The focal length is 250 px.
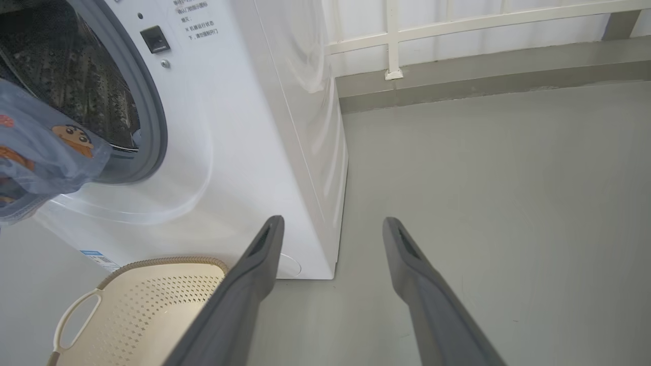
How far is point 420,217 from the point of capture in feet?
1.571

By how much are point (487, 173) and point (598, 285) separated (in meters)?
0.249

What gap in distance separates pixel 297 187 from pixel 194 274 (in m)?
0.301

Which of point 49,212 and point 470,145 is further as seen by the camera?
point 470,145

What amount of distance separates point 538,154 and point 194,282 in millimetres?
731

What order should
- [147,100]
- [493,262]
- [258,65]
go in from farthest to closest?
[493,262] → [147,100] → [258,65]

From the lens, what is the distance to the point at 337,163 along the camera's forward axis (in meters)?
0.496

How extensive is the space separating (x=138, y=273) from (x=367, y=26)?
836mm

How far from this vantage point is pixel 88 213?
0.405 metres

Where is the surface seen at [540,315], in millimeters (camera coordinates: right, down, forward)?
(291, 182, 325)

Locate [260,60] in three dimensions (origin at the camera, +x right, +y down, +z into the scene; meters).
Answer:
(-0.053, -0.098, 0.202)

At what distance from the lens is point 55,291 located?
565 millimetres

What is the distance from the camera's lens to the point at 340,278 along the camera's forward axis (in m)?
0.435

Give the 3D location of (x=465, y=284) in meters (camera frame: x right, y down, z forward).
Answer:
(0.215, 0.158, 0.379)

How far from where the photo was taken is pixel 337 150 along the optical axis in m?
0.504

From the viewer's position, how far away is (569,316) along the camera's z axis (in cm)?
31.5

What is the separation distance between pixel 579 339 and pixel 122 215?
669 millimetres

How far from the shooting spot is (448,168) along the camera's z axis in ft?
1.789

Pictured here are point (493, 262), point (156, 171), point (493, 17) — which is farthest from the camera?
point (493, 17)

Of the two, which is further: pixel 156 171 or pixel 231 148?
pixel 156 171

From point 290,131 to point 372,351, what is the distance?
1.052 ft

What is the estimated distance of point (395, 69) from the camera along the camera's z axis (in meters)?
0.782

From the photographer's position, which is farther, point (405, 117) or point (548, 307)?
point (405, 117)
